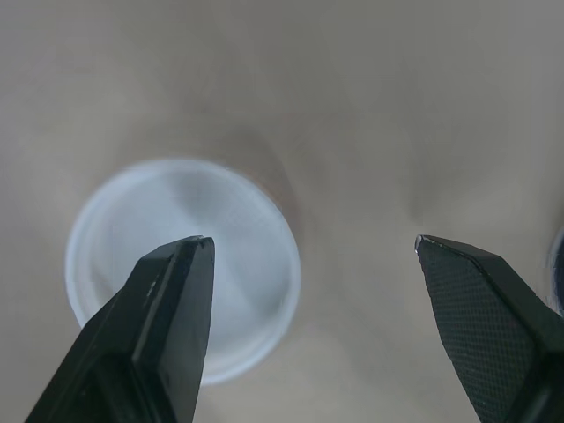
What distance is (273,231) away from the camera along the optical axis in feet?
0.359

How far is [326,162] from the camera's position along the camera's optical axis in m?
0.109

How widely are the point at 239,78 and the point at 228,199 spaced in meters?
0.037

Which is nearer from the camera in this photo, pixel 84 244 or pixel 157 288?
pixel 157 288

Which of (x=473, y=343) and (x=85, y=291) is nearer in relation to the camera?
(x=473, y=343)

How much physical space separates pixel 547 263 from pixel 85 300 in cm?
15.0

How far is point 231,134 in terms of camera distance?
0.350 feet

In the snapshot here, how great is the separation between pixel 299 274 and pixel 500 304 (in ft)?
0.188

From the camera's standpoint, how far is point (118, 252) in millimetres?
106

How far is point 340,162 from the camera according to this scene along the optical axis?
0.109 meters

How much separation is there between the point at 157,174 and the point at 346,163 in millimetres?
59

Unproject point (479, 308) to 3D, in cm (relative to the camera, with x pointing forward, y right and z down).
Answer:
(7.0, 4.0, 2.0)

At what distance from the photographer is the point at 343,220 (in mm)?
111

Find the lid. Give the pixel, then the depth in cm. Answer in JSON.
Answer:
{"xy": [235, 221], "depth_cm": 10.9}

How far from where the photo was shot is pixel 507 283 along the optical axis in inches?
2.66

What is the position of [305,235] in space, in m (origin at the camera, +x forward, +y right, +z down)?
(0.110, 0.007, 0.007)

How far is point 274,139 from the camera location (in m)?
0.108
